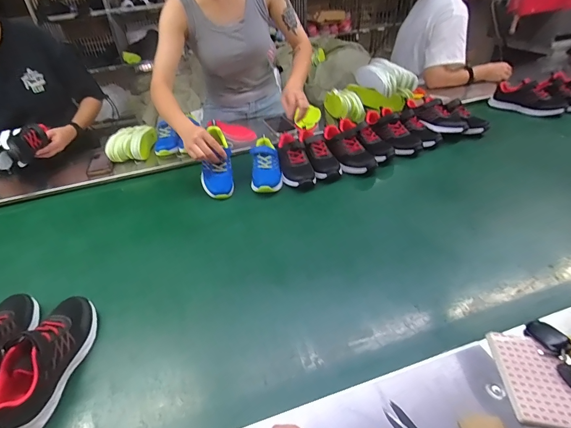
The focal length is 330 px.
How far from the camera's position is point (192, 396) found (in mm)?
487

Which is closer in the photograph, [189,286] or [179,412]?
[179,412]

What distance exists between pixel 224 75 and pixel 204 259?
68.8cm

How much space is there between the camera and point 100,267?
2.188ft

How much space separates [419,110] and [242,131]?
56.0 cm

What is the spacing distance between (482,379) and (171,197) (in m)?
0.760

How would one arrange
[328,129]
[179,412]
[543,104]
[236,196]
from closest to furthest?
[179,412]
[236,196]
[328,129]
[543,104]

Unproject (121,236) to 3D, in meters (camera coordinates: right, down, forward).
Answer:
(-0.392, 0.051, 0.741)

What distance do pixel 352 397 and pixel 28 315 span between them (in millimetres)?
569

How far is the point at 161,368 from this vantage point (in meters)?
0.519

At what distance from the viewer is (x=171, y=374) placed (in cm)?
51.1

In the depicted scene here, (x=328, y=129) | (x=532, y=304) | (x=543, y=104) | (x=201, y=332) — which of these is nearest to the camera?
(x=201, y=332)

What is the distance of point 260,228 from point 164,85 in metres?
0.547

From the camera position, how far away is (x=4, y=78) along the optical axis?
93.0 cm

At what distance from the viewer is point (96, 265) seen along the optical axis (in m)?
0.671

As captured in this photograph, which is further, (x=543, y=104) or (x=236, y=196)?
(x=543, y=104)

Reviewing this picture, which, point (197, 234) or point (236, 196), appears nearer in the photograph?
point (197, 234)

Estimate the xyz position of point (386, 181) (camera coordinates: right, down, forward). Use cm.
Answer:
(27.4, -9.4, 93.4)

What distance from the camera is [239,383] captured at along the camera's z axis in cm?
50.3

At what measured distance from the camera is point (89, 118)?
1070 mm

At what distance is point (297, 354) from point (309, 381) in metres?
0.046

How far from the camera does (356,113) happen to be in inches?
43.99

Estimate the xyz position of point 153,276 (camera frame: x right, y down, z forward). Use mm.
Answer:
(-276, 129, 658)
